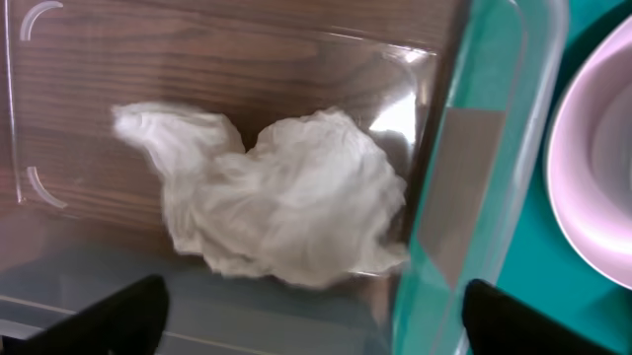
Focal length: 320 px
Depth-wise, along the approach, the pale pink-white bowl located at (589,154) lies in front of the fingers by 4.4 in.
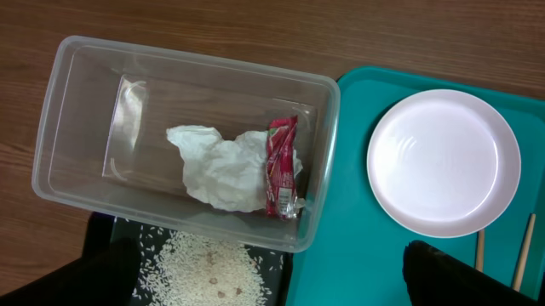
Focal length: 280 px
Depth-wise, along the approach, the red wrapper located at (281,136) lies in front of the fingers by 10.2 in.
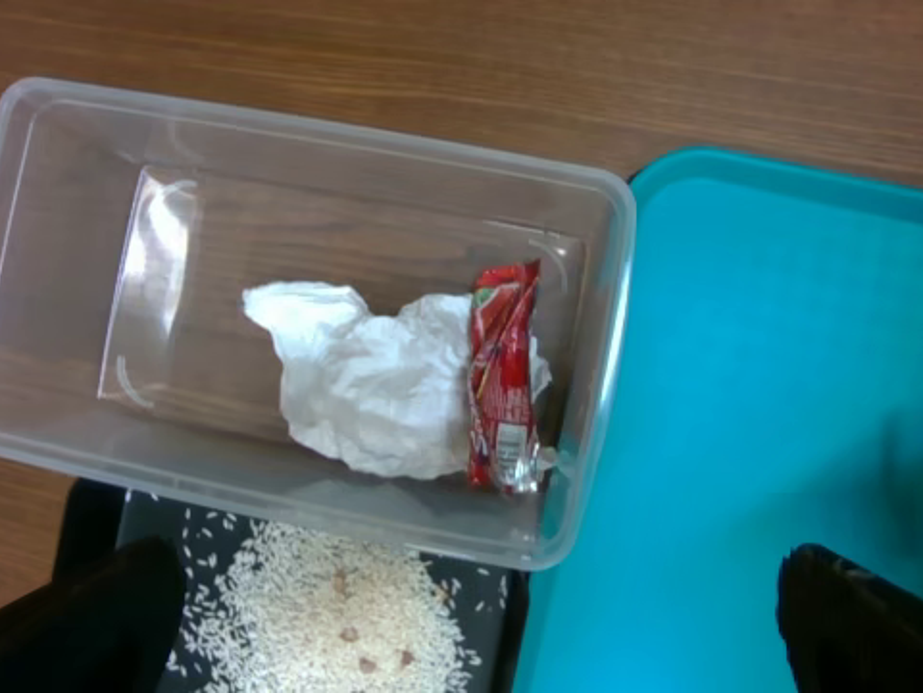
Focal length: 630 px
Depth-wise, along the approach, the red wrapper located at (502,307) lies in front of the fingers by 10.1 in.
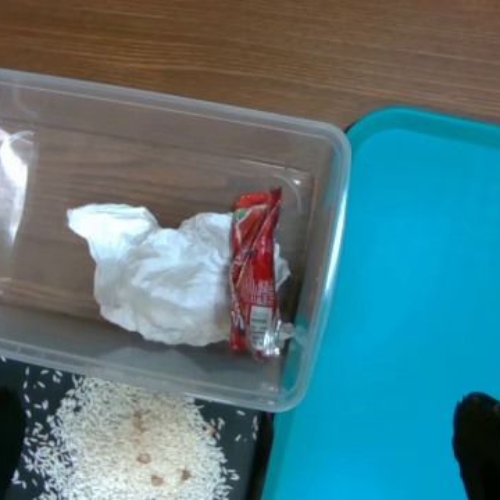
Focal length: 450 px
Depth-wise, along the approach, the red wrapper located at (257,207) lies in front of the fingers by 10.5 in.
